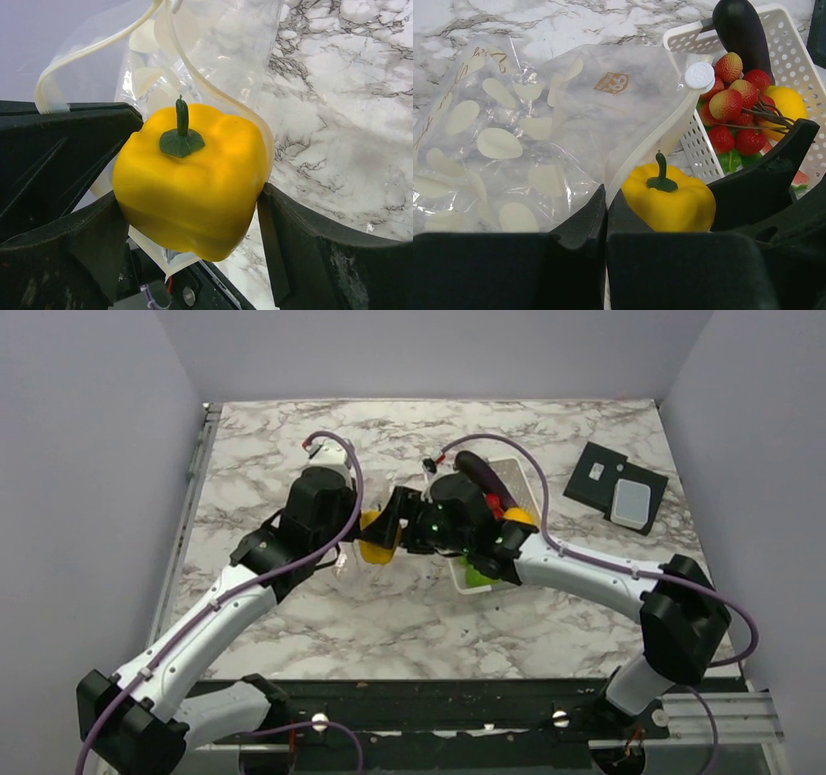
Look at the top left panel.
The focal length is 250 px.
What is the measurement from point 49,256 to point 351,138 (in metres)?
0.266

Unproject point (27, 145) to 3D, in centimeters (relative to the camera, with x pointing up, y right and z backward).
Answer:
(0.5, -7.9, -10.9)

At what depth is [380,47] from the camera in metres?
0.235

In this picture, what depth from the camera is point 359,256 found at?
0.164 ft

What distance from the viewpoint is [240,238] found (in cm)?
11.8

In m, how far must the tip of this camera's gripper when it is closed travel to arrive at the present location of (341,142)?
0.183

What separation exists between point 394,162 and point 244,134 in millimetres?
184

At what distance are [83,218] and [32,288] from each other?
0.107ft

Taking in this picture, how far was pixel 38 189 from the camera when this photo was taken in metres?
0.119

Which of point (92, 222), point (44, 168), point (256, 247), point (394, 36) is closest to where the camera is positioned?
point (92, 222)

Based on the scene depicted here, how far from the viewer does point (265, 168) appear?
0.422 feet

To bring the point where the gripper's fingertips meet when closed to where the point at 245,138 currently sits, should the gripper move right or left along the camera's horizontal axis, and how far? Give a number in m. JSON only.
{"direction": "right", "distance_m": 0.024}

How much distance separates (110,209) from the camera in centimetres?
10.7

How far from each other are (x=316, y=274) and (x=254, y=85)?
0.297 m

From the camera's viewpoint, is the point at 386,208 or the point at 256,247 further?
the point at 256,247

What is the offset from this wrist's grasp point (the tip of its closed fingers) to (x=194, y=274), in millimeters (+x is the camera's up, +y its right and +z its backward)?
(-175, -17, -266)

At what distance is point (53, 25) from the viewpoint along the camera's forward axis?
1.485 feet

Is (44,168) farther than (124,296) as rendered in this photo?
No

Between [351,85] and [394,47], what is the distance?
0.148 feet

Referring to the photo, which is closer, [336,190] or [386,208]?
[386,208]

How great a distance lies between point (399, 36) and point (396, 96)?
0.176ft

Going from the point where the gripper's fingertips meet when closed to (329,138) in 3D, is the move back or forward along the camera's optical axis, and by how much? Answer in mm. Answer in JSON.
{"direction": "forward", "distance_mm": 118}

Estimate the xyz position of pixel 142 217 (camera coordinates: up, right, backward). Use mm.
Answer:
(-28, -30, -117)

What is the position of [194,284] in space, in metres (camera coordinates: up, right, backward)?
(-0.209, -0.024, -0.413)

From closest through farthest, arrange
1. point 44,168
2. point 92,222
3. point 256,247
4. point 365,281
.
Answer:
1. point 365,281
2. point 92,222
3. point 44,168
4. point 256,247

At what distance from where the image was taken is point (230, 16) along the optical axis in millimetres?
365

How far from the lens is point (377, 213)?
0.771ft
